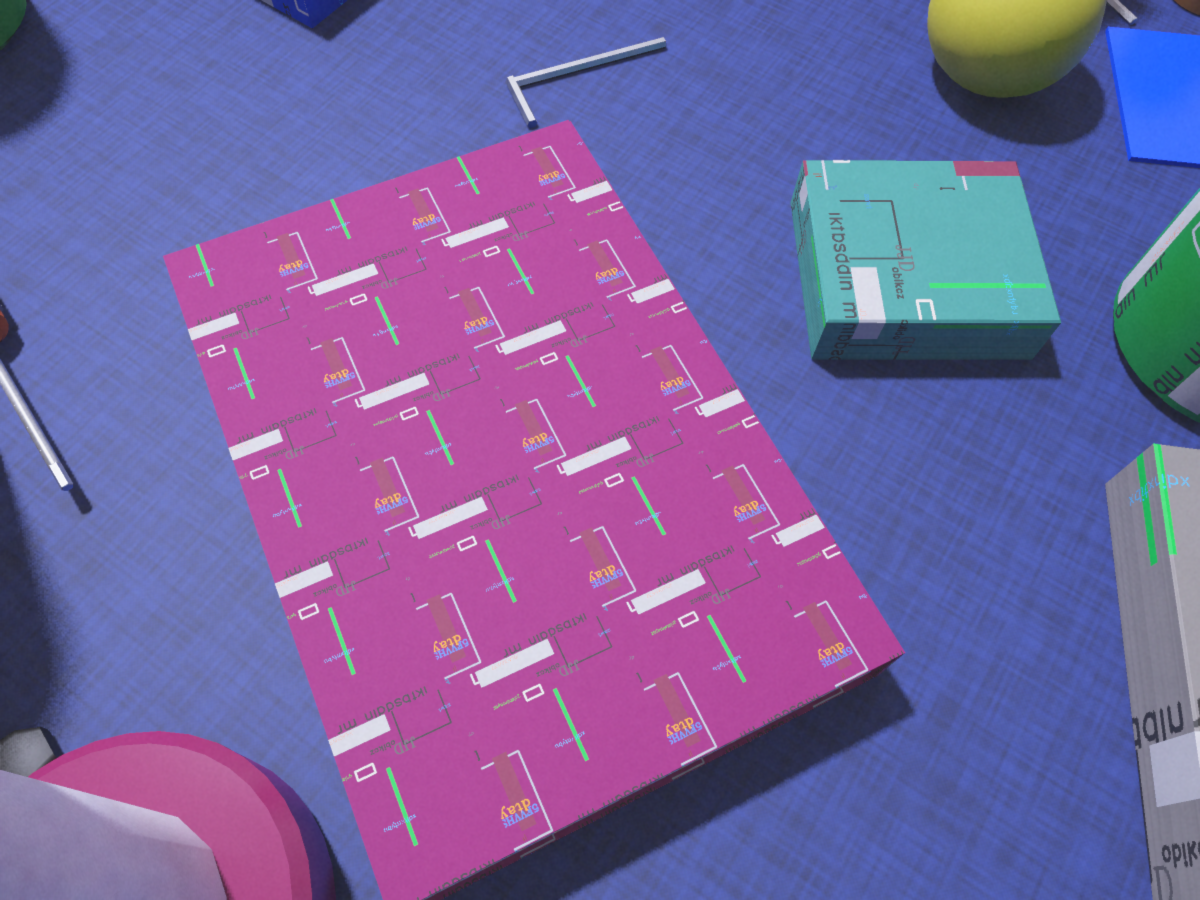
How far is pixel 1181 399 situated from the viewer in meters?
0.338

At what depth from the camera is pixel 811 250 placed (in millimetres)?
356

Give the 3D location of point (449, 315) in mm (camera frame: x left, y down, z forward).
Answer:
(52, -47, 327)

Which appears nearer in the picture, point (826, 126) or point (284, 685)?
point (284, 685)

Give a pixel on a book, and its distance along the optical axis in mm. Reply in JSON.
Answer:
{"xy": [511, 506], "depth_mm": 295}

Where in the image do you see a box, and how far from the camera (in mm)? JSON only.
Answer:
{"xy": [920, 261], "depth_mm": 347}

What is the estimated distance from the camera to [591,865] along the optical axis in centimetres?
27.6

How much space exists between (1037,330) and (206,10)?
0.390 meters

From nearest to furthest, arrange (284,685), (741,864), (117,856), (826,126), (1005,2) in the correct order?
(117,856)
(741,864)
(284,685)
(1005,2)
(826,126)

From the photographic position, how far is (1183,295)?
319 mm

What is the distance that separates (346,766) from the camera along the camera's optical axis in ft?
0.850

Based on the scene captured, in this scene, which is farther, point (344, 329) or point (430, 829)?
point (344, 329)

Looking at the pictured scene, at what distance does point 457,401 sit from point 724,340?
0.110 m

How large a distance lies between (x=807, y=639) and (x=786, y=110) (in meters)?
0.249

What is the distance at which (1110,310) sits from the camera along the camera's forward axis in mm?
370

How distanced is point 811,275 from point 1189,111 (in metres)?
0.209

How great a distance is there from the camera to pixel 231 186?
0.390 metres

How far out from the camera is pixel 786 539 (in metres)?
0.292

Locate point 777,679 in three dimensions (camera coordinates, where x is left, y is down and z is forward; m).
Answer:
(-0.051, 0.066, 0.272)
